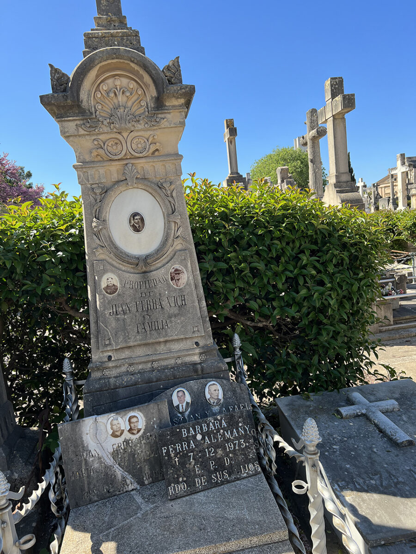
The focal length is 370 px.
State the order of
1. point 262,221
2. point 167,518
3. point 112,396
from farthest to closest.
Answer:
point 262,221
point 112,396
point 167,518

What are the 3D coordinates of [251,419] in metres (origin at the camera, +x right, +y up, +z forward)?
(0.31, -1.01, 2.62)

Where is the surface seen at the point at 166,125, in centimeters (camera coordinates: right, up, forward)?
(-33, 120, 292)

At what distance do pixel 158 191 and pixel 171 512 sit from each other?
7.38 feet

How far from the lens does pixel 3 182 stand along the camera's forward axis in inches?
608

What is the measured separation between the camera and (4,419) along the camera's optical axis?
300cm

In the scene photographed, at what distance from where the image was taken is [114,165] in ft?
9.62

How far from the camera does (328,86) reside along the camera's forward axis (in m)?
9.46

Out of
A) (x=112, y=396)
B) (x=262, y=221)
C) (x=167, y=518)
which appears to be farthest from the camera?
(x=262, y=221)

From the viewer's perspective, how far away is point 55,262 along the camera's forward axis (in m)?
3.23

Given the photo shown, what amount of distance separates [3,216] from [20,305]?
91 cm

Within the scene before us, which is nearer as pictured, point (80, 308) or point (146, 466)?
point (146, 466)

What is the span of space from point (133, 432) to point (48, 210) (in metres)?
2.27

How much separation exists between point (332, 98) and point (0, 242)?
9023 mm

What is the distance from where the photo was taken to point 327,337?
3.66 meters

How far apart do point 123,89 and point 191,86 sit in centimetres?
53

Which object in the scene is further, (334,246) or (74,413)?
(334,246)

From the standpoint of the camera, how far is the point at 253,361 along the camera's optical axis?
369 centimetres

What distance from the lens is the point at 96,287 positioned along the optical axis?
9.67 ft

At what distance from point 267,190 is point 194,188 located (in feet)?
2.56

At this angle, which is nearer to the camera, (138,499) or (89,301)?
(138,499)

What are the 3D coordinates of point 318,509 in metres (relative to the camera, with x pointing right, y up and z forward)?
(0.58, -1.24, 1.96)

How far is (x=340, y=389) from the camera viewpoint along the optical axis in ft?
11.5
